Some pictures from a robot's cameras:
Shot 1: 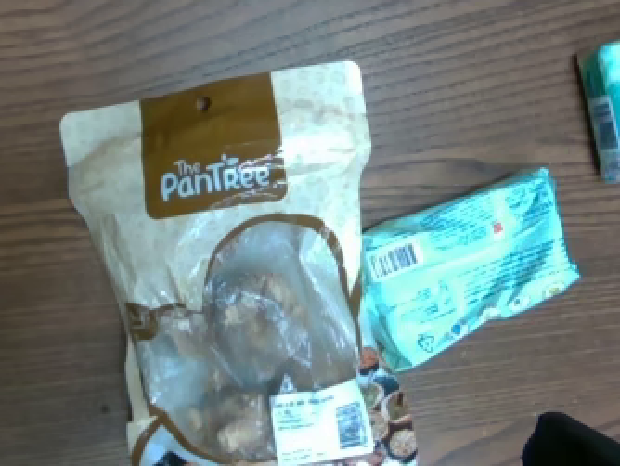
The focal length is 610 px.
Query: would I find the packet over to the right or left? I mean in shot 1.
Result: Left
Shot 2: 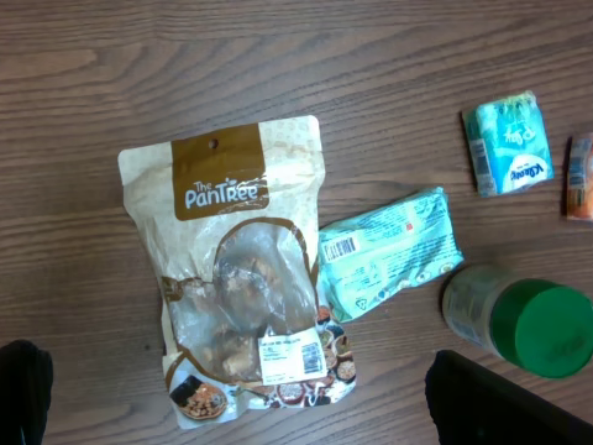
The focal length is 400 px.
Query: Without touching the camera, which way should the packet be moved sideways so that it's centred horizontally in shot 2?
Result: Left
